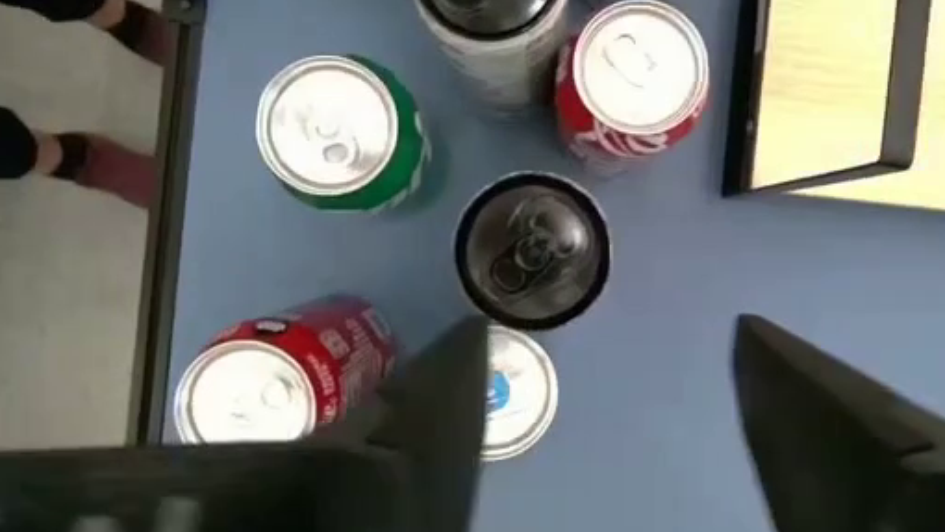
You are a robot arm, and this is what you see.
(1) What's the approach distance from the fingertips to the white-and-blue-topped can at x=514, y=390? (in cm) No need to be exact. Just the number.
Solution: 9
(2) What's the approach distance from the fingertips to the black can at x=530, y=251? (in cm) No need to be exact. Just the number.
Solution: 9
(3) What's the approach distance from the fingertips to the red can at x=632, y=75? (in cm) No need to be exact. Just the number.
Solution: 15
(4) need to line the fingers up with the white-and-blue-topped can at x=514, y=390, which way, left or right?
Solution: left
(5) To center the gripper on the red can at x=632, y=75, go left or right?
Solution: right
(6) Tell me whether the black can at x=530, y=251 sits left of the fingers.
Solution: yes
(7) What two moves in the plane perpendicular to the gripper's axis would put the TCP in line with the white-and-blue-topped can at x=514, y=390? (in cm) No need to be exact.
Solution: left 3, down 7
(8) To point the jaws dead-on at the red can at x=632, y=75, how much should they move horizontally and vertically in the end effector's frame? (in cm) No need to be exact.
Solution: right 2, up 3
